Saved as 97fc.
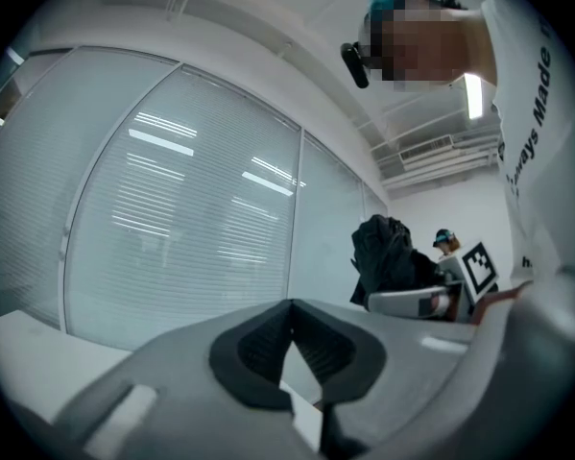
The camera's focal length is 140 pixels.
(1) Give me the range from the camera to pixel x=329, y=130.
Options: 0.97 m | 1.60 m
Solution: 1.60 m
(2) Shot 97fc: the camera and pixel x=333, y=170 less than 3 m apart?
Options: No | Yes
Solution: Yes
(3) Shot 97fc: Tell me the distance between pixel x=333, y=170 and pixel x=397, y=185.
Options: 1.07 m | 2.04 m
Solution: 2.04 m
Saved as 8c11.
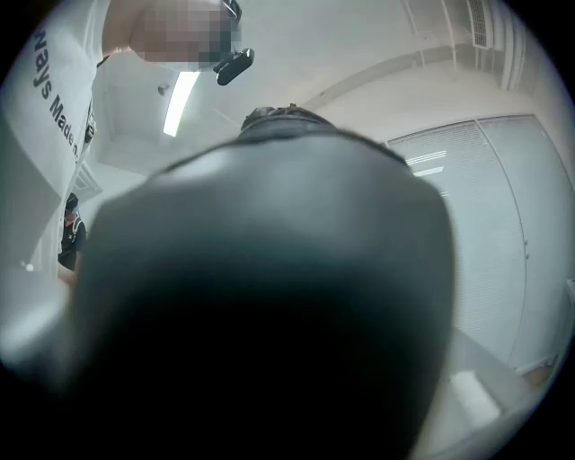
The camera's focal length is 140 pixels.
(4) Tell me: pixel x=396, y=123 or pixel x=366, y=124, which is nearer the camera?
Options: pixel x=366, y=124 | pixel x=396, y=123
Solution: pixel x=396, y=123
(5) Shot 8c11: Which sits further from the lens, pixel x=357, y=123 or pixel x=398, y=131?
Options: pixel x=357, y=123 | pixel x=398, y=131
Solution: pixel x=357, y=123
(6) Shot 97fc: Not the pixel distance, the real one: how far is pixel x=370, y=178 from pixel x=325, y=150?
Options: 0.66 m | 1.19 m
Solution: 1.19 m
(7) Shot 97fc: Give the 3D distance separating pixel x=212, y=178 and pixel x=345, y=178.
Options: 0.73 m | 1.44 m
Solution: 1.44 m
